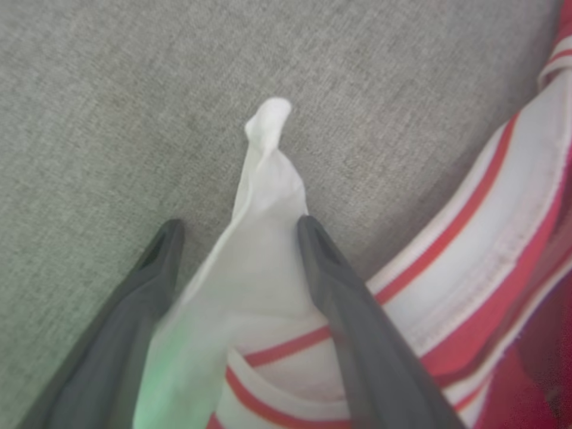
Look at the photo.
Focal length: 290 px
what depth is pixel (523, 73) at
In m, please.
0.116 meters

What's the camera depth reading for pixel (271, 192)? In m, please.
0.096 meters

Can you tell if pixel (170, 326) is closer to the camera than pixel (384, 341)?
No

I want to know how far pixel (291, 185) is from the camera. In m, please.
0.097 meters

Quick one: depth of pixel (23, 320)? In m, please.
0.084 meters

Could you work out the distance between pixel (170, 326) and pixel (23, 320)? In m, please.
0.050 meters

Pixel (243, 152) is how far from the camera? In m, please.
0.095 meters

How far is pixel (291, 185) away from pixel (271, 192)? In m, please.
0.007 meters

